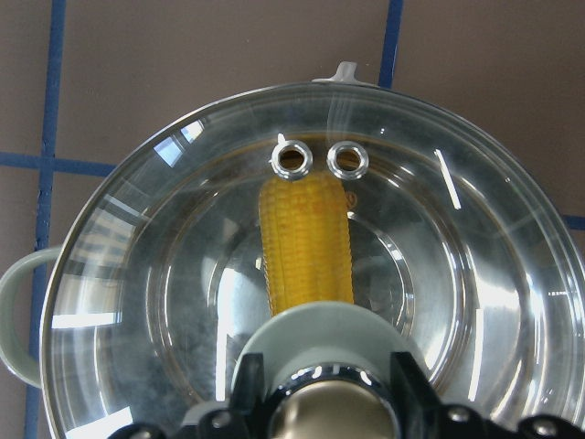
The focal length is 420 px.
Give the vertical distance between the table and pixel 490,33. 0 mm
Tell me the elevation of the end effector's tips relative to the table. 164 mm
